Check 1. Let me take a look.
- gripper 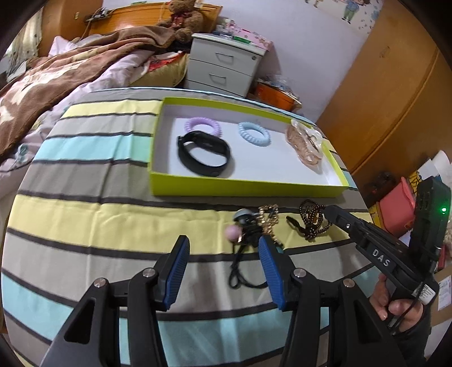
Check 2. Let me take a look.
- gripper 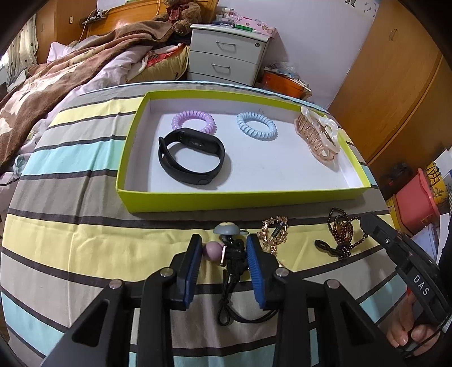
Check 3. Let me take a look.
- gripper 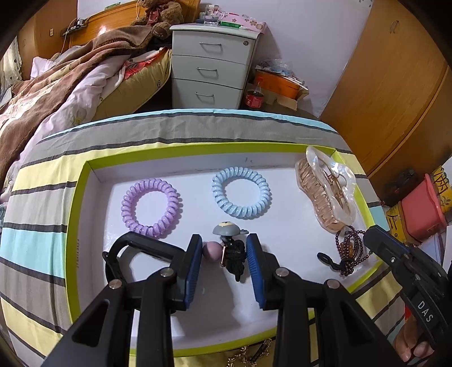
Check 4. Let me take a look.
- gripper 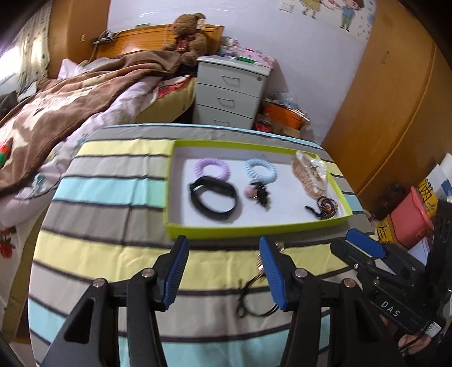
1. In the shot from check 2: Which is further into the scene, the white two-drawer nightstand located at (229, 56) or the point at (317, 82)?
point at (317, 82)
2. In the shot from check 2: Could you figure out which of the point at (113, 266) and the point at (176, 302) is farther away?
point at (113, 266)
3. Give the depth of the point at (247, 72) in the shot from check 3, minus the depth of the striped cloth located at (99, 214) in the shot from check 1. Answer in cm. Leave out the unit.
56.7
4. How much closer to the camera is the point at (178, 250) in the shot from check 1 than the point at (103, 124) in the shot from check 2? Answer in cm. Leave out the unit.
7.9
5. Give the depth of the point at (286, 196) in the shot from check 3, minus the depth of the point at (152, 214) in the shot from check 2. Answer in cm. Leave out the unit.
3.5
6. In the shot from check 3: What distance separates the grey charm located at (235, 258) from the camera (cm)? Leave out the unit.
11.7
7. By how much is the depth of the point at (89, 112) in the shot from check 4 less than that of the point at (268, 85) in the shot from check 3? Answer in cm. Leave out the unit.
42.5
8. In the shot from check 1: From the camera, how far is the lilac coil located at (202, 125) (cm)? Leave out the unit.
24.2
